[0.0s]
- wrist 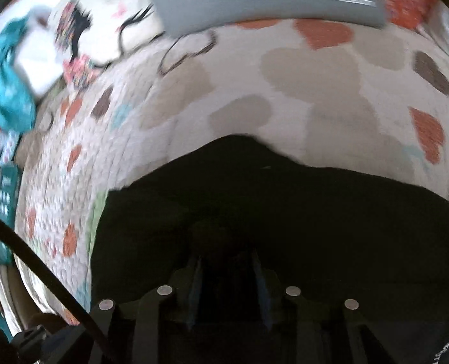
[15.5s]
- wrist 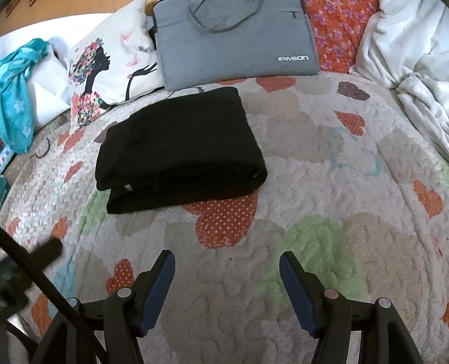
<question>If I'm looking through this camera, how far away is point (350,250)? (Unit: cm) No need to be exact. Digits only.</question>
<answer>13</answer>
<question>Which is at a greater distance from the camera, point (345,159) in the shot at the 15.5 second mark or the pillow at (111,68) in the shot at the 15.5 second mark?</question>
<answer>pillow at (111,68) in the shot at the 15.5 second mark</answer>
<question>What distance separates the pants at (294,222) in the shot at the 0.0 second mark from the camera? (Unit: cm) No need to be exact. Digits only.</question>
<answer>11</answer>
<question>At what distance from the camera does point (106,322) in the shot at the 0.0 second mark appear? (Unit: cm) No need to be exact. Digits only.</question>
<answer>5</answer>
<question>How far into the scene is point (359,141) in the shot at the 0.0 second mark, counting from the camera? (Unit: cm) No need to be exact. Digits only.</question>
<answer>14</answer>
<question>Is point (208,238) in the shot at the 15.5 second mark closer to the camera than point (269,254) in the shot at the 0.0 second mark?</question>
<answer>No.</answer>
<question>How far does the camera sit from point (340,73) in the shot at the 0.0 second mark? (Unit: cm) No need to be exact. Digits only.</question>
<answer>16</answer>
